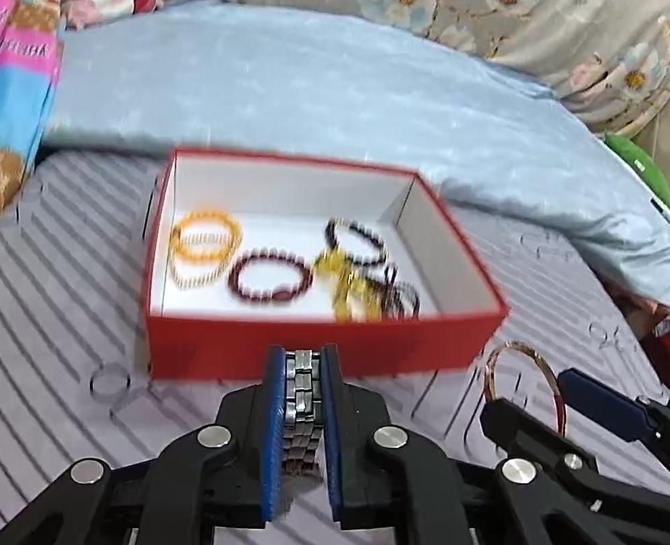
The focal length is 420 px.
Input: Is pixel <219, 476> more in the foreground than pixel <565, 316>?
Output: Yes
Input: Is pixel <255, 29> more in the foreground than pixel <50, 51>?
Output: No
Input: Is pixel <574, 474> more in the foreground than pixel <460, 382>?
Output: Yes
